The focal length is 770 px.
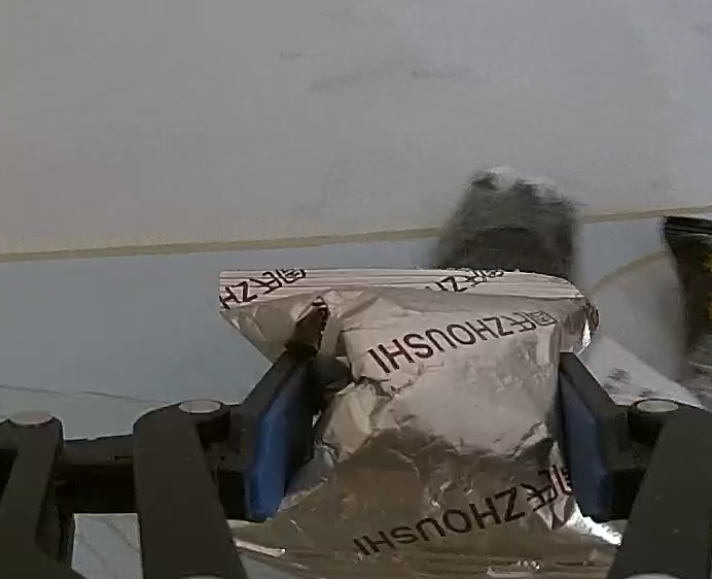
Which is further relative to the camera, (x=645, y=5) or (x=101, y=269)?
(x=645, y=5)

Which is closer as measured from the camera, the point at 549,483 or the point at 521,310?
the point at 549,483

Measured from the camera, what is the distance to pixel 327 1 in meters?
0.36

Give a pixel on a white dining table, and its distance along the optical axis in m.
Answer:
[129,35], 0.328 m

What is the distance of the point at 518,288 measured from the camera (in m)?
0.15

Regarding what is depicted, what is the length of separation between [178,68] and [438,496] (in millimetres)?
250

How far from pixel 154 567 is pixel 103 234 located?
0.702ft

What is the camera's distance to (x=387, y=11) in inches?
14.57

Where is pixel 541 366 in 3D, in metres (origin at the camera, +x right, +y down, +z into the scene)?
(0.034, 0.014, 0.139)

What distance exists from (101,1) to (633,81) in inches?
10.74

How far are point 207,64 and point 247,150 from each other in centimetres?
5.5

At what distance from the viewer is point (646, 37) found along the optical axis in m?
0.40

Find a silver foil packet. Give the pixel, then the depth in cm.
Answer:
(437, 427), 12.8 cm

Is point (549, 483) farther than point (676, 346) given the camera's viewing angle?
No

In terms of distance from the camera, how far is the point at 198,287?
0.26 m

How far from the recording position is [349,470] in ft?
0.42

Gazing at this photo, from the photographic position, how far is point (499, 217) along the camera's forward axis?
27.5 cm

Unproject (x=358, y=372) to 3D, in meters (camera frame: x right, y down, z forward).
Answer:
(0.000, 0.014, 0.134)

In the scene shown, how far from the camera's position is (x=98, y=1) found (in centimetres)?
33.8
